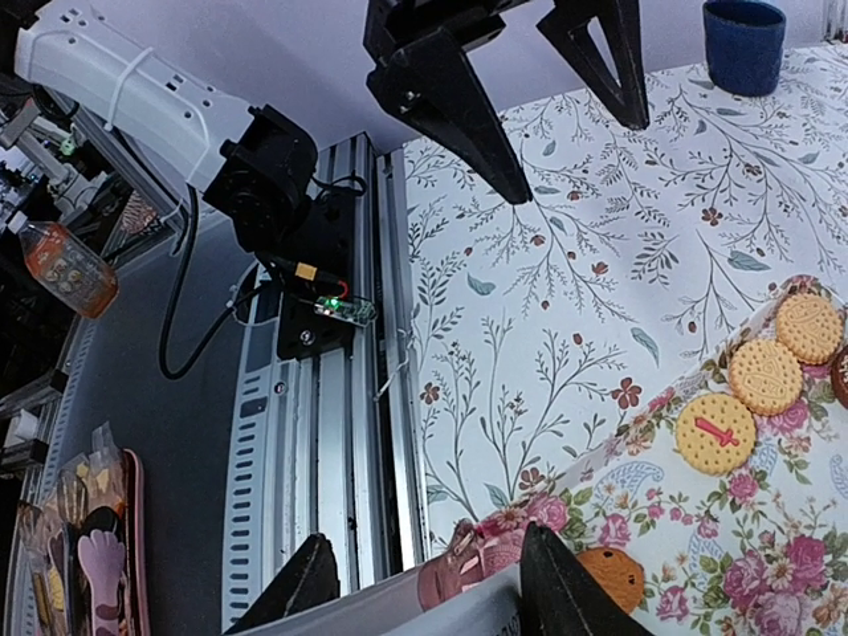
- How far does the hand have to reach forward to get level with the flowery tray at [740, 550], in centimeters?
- 4.2 centimeters
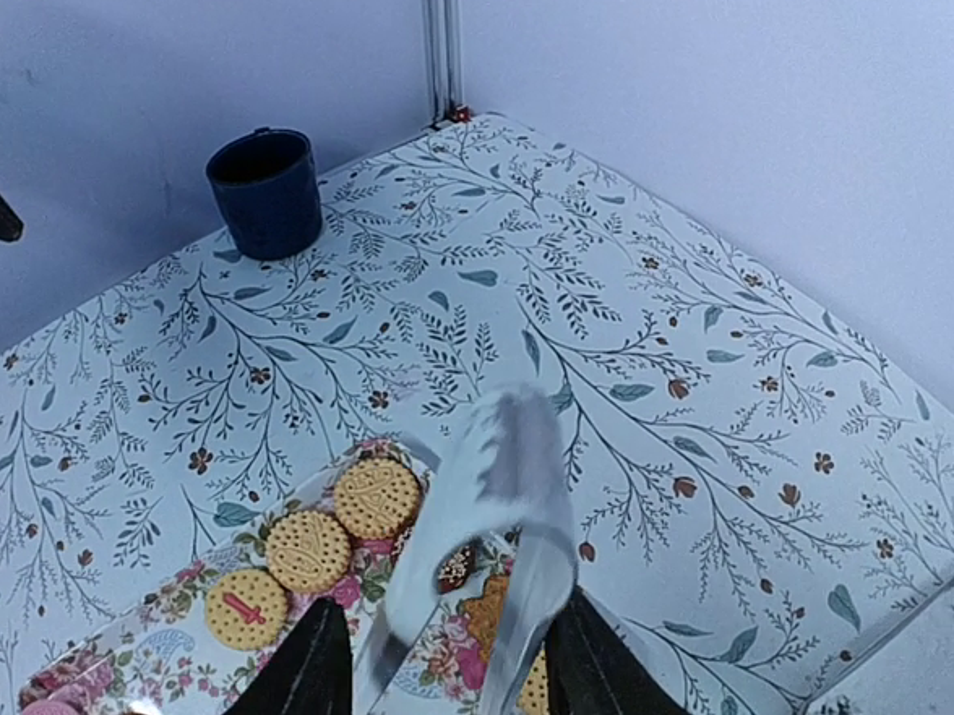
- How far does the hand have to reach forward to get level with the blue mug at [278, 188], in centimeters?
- 35.3 centimeters
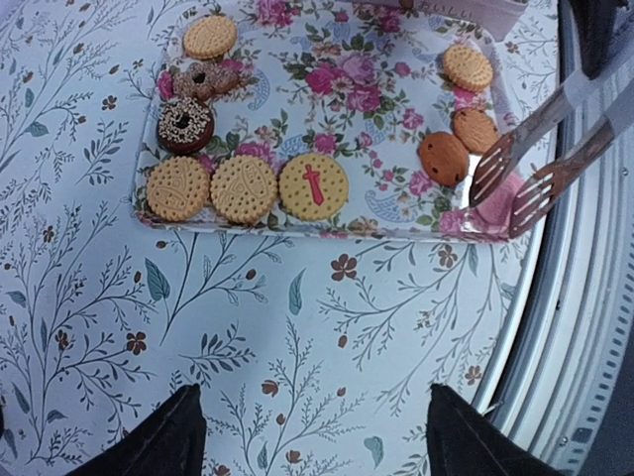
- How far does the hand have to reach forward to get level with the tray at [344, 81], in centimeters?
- 21.7 centimeters
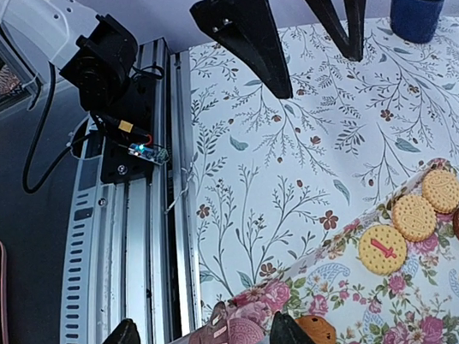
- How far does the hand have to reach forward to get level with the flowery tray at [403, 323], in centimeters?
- 5.6 centimeters
